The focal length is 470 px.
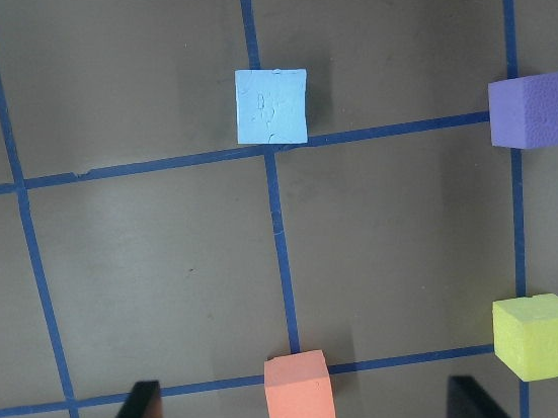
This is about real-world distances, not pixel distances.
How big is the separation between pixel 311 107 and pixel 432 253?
0.19 m

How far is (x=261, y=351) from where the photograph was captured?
19.27 inches

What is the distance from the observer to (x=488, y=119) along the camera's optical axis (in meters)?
0.46

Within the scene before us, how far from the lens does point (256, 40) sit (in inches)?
17.24

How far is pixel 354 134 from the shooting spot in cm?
45.5

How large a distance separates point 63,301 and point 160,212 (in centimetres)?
13.8

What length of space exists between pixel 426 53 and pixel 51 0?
0.35m

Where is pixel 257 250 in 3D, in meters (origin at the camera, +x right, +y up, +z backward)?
(-0.021, -0.042, -0.471)

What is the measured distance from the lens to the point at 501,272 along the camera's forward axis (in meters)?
0.48

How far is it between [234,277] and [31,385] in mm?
247

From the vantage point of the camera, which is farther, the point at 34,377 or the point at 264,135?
the point at 34,377

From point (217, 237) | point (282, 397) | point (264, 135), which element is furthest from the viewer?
point (217, 237)

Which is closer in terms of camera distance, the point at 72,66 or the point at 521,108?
the point at 521,108

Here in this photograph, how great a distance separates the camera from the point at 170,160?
0.45m

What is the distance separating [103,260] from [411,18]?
1.229ft

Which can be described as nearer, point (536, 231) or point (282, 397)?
point (282, 397)

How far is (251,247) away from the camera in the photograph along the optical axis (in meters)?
0.47

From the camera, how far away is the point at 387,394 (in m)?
0.50

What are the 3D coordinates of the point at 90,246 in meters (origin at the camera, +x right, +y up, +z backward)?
(-0.188, -0.037, -0.465)

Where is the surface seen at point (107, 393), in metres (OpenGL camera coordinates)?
(-0.182, -0.196, -0.492)

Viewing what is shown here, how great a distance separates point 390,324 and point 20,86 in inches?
16.95

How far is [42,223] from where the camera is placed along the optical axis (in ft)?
1.51

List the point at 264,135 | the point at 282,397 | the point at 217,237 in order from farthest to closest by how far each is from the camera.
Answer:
1. the point at 217,237
2. the point at 282,397
3. the point at 264,135
